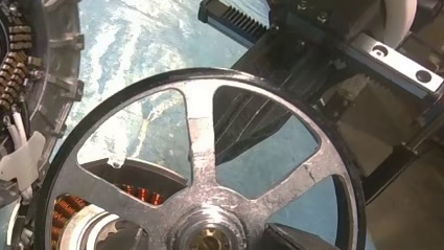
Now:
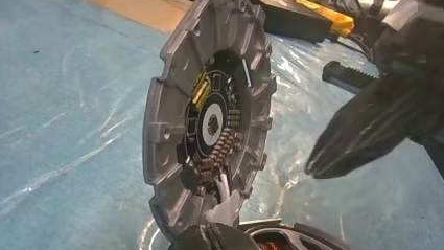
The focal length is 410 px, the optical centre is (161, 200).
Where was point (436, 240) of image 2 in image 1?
[296, 160]
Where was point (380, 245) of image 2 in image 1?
[244, 172]
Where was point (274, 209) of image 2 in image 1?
[134, 146]
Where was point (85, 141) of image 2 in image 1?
out of view
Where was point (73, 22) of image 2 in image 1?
out of view
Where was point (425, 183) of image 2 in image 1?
hidden
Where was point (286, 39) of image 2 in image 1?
out of view
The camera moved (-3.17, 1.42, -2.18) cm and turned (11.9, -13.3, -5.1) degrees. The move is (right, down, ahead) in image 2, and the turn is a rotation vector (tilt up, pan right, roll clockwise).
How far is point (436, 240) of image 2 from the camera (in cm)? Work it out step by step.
Match in image 1: (296, 160)
Lens distortion: small
Corrected for the turn = (296, 160) rotated by (-11.9, 13.3, 5.1) degrees = (413, 264)
Shift in y = 264 − 240 = 24 px
Pixels from centre = 264 − 200 = 64 px
Depth = (focal length × move down − pixels from centre × move ahead) / shift = (410 × 1.42 − 64 × (-2.18)) / 24 = (582.2 − (-139.52)) / 24 = 721.72 / 24 = 30.1 cm
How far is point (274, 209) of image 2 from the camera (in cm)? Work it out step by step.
Match in image 1: (134, 146)
Lens distortion: small
Corrected for the turn = (134, 146) rotated by (-11.9, 13.3, 5.1) degrees = (231, 234)
Shift in x = 231 − 274 = -43 px
Pixels from centre = 231 − 161 = 70 px
Depth = (focal length × move right − pixels from centre × move ahead) / shift = (410 × (-3.17) − 70 × (-2.18)) / (-43) = (-1299.7 − (-152.6)) / (-43) = -1147.1 / (-43) = 26.7 cm
